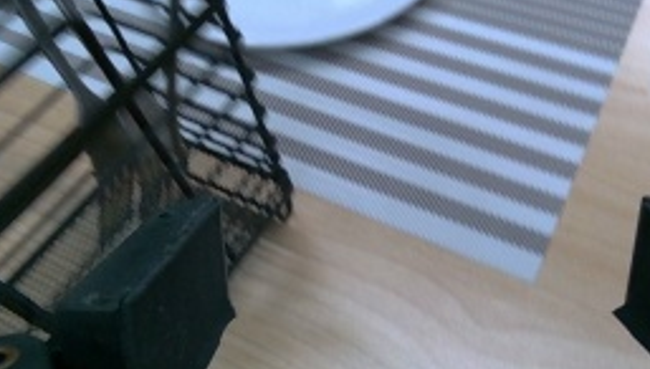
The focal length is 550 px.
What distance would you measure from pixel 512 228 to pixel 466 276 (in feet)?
0.107

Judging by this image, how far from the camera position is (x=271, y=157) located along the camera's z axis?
23.5 cm

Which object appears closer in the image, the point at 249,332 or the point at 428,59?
the point at 249,332

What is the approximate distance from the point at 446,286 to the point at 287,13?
0.667 feet

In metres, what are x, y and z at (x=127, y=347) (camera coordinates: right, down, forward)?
(-0.023, 0.019, 0.066)

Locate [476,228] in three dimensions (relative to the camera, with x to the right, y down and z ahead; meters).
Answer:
(0.070, 0.020, 0.248)

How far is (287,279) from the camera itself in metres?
0.248

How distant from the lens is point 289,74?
0.323 m

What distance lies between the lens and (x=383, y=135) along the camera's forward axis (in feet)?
0.942

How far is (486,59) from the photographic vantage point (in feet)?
1.013

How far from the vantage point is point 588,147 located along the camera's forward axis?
265mm

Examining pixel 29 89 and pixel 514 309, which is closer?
pixel 514 309

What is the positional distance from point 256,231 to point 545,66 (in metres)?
0.182

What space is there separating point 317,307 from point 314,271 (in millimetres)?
17

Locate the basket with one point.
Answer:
(223, 132)

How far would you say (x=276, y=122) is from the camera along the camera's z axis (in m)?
0.303

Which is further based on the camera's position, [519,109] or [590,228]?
[519,109]

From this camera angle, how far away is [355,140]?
0.288 meters
